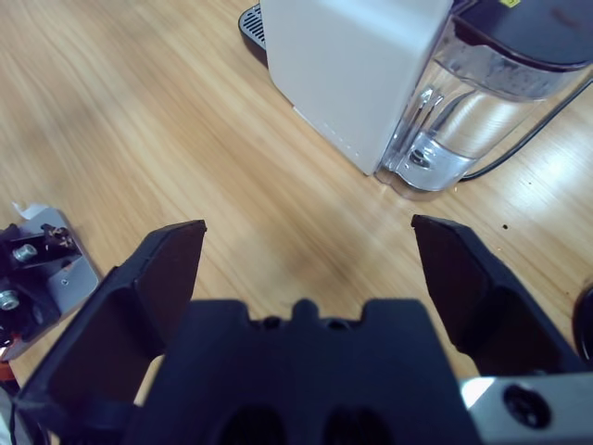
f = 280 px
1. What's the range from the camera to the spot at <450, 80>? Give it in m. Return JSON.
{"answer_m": 0.169}
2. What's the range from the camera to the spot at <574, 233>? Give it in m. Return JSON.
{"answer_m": 0.278}
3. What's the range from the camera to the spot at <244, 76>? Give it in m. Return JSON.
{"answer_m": 0.343}
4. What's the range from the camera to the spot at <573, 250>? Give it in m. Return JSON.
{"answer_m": 0.272}
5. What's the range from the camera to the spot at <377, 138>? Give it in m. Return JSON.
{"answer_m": 0.240}
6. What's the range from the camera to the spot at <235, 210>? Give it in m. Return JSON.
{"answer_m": 0.285}
